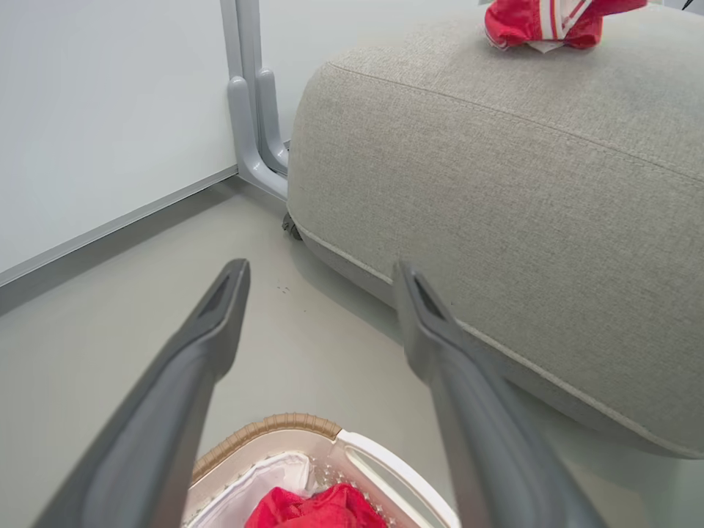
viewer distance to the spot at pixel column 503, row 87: 32cm
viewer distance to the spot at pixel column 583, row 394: 37cm
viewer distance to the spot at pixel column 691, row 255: 27cm
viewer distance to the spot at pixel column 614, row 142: 28cm
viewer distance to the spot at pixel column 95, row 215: 49cm
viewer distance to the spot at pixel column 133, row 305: 50cm
